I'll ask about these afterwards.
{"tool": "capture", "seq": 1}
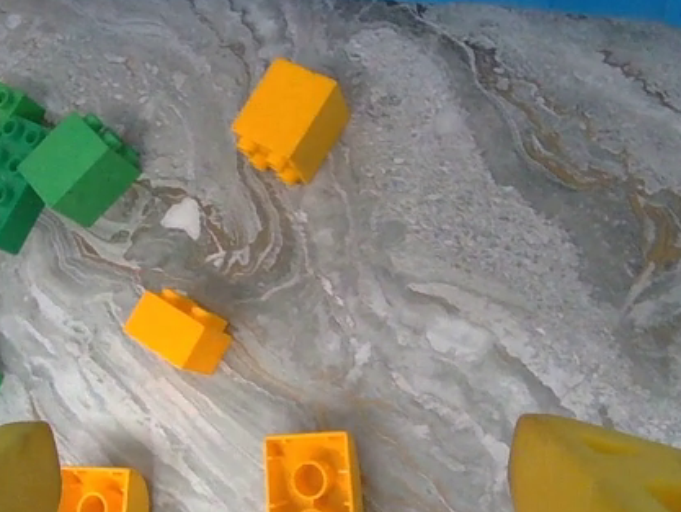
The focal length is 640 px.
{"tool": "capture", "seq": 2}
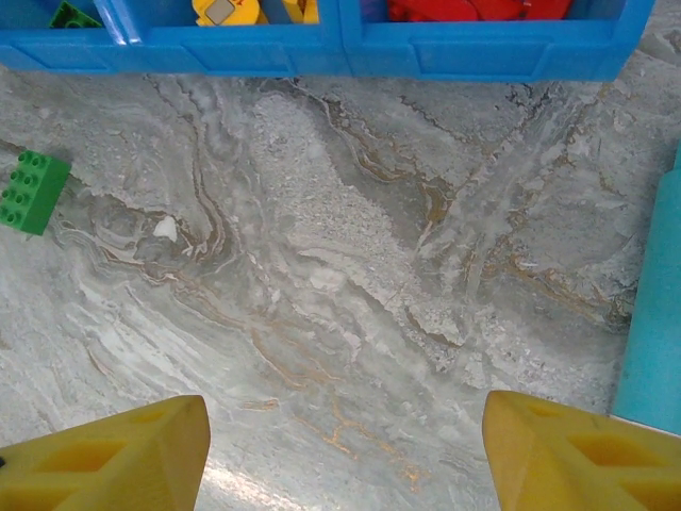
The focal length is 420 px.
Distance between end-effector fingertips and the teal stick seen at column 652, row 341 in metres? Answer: 0.184 m
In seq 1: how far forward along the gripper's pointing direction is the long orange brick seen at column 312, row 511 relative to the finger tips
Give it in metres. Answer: 0.087 m
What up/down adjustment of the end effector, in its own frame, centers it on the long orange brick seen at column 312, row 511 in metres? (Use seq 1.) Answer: Down 0.119 m
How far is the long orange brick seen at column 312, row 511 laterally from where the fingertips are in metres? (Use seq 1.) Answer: Right 0.011 m
